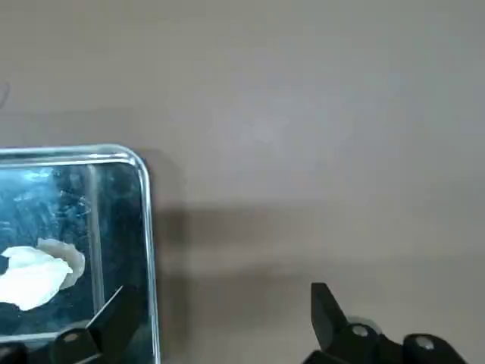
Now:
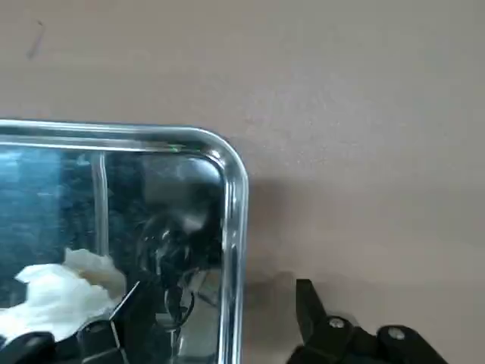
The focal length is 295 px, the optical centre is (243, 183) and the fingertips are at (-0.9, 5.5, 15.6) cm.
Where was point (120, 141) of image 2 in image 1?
[65, 157]
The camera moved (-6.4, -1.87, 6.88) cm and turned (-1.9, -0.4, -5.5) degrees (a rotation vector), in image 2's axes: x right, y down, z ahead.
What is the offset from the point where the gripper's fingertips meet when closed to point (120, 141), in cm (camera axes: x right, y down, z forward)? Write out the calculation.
In image 1: (65, 157)
Lens distortion: small
With the camera's turn undone = (65, 157) rotated by (1.9, 0.4, 5.5) degrees = (71, 130)
Parallax in x = 71 - 120 = -49 px
Pixels from centre = 71 - 243 = -172 px
Depth = (focal length × move right - pixels from centre × move ahead) / parallax = (295 × (-6.4) - (-172) × 6.88) / (-49) = (-1888 - (-1183.36)) / (-49) = -704.64 / (-49) = 14.4 cm
Right of the camera = (x - centre x) × depth / focal length = (120 - 243) × 14.4 / 295 = -6.0 cm
Down from the camera = (y - centre y) × depth / focal length = (141 - 183) × 14.4 / 295 = -2.1 cm
Offset = (right, down, depth) - fingertips = (-6.0, -2.1, 14.4) - (-0.9, 5.5, 15.6) = (-5.1, -7.6, -1.2) cm
Would closing now pinch that exact spot? no
